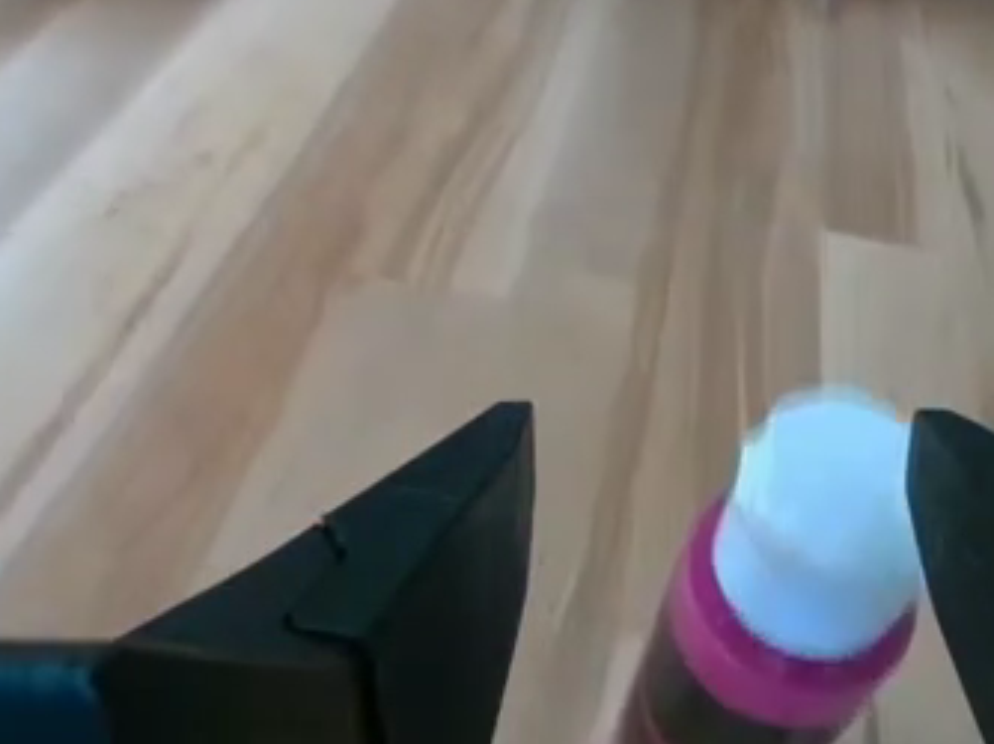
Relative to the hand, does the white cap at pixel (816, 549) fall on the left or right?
right
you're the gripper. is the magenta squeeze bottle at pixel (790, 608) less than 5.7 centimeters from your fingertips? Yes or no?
Yes.
